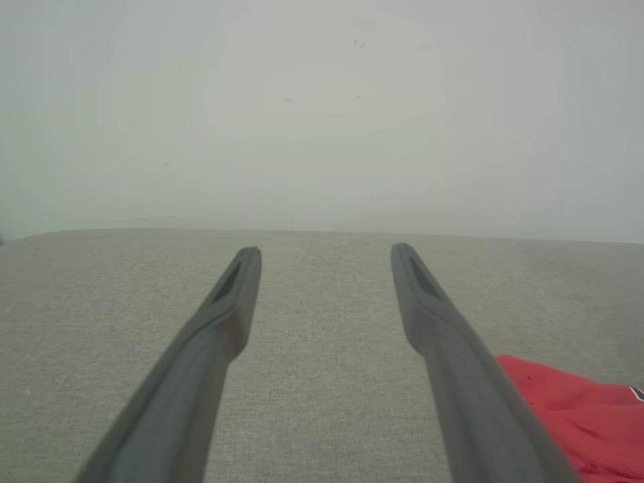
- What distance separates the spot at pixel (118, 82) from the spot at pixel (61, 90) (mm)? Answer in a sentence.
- The spot at pixel (61, 90) lies at a distance from the spot at pixel (118, 82) of about 94mm.
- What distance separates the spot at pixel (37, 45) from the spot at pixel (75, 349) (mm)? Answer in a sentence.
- The spot at pixel (75, 349) lies at a distance from the spot at pixel (37, 45) of about 500mm.
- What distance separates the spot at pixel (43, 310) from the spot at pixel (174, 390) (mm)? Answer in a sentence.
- The spot at pixel (174, 390) lies at a distance from the spot at pixel (43, 310) of about 346mm.
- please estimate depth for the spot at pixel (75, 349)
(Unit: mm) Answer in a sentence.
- Looking through the camera, the spot at pixel (75, 349) is about 276mm away.
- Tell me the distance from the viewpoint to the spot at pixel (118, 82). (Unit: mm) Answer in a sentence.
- The camera is separated from the spot at pixel (118, 82) by 525mm.
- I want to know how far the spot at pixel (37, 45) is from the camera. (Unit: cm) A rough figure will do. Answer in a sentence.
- From the viewpoint of this photo, the spot at pixel (37, 45) is 49cm away.
